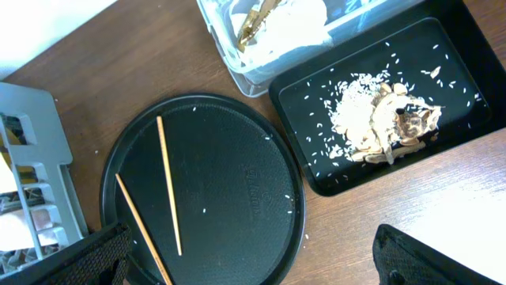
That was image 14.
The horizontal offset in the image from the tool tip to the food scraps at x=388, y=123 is 192 millimeters right.
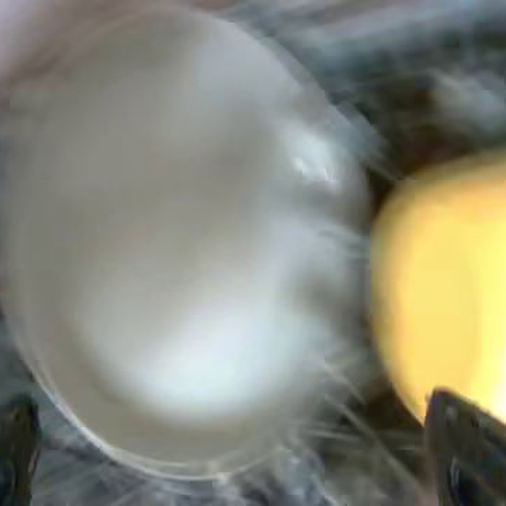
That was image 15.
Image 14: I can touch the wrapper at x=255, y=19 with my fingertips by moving 4 millimeters right, 79 millimeters up and 365 millimeters forward.
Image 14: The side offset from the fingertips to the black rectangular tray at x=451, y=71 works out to 277 millimeters right.
